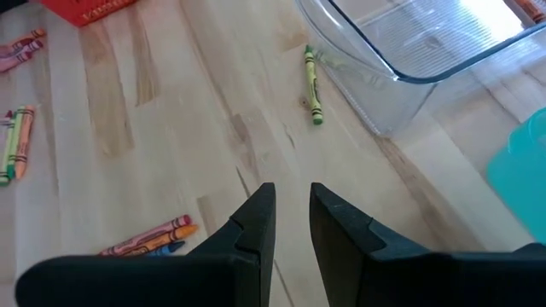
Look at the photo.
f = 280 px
[request] Want the orange crayon at x=21, y=156 closer to the image centre? Push it from which side, right or left?
[reply] Left.
[request] If the image were flipped so that up becomes down, which side of the orange crayon at x=21, y=156 would the longer blue crayon at x=169, y=248 be on, left or right?
[reply] Right.
[request] Suppose a check flags an error unless the red crayon at x=120, y=248 sits left of the gripper from the camera's view. Would the check pass?
[reply] Yes.
